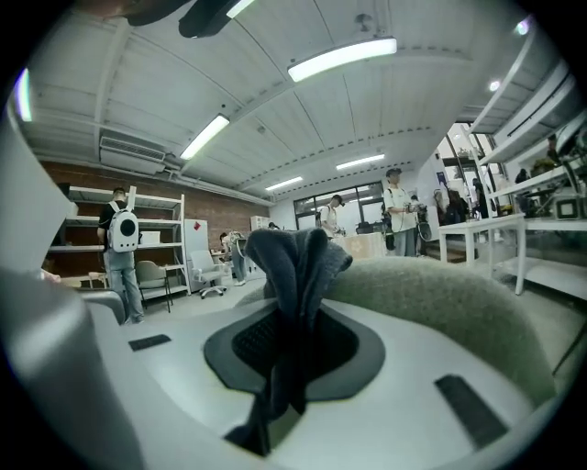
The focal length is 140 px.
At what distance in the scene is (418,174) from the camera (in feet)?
11.59

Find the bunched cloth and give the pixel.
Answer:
(293, 267)

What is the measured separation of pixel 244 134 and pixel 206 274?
2733mm

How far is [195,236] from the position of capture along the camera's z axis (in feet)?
8.33

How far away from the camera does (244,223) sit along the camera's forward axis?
4.74 m

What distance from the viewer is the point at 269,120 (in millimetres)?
2017

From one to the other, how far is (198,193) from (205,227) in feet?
4.22

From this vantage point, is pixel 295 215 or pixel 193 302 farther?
pixel 295 215

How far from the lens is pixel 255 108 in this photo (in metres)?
1.49

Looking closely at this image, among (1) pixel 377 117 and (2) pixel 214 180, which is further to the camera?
(2) pixel 214 180

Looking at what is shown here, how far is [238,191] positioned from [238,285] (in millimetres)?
3051

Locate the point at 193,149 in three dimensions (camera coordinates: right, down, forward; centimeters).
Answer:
(-172.8, -135.2, 178.2)

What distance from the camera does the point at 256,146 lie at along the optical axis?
8.729 feet

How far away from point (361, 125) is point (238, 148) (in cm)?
261.1

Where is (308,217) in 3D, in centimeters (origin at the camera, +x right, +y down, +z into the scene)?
(42.9, -52.2, 524.7)

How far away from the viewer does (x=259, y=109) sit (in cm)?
152.9

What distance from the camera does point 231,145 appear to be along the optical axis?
8.062 ft
